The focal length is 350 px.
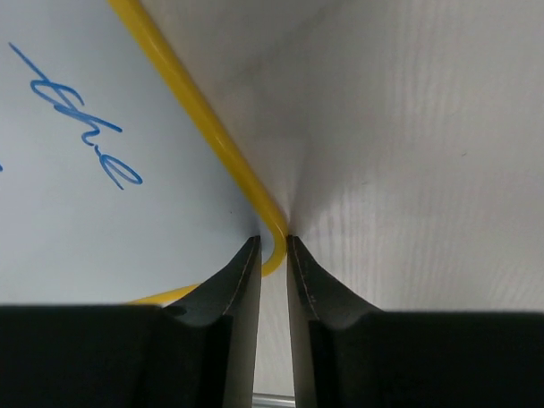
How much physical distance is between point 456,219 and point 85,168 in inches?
5.85

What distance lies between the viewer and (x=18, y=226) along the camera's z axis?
0.174 m

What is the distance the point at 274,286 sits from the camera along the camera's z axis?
17.3 centimetres

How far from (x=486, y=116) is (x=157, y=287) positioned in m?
0.167

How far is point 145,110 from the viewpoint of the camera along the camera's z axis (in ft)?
0.400

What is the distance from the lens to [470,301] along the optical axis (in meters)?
0.158

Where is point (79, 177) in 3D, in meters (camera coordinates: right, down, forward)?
(-0.081, -0.011, 0.147)

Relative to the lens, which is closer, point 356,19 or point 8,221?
point 356,19

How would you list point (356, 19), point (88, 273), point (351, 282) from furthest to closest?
point (88, 273)
point (351, 282)
point (356, 19)

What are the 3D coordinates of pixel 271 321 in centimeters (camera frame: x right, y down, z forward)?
(0.0, 6.5, 19.2)

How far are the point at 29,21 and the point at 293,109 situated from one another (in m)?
0.087

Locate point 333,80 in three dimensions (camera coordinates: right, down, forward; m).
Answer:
(0.019, -0.038, 0.106)

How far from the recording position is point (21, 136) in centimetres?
13.7

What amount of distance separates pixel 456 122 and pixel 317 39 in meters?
0.051

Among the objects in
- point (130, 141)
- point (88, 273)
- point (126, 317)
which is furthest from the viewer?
point (88, 273)

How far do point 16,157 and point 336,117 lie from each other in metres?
0.131

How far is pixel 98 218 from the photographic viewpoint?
0.161 meters

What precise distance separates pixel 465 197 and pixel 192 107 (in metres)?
0.102

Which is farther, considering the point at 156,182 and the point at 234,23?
the point at 156,182

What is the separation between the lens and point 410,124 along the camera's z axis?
111mm

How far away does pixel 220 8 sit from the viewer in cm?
9.8

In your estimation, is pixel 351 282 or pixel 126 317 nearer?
pixel 126 317

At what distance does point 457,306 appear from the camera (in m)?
0.161
